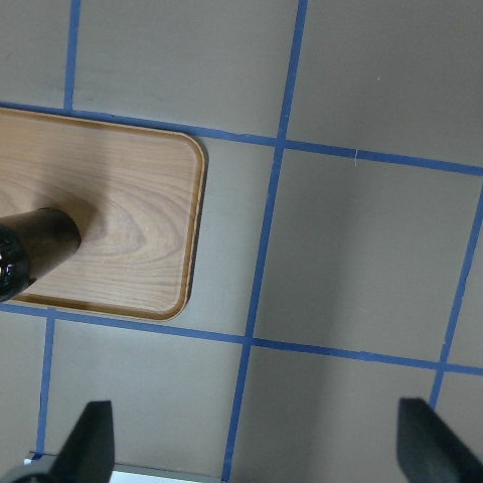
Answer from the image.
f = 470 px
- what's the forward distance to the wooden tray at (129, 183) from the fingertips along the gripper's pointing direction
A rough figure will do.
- Counting only the direction the gripper points, the wooden tray at (129, 183) is ahead of the jaw tips by 39 cm.
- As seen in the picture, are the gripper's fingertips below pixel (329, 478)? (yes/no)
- No.
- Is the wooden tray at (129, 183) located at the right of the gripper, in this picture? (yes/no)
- No.
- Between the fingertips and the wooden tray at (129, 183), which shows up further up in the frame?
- In the frame, the wooden tray at (129, 183) appears further up.
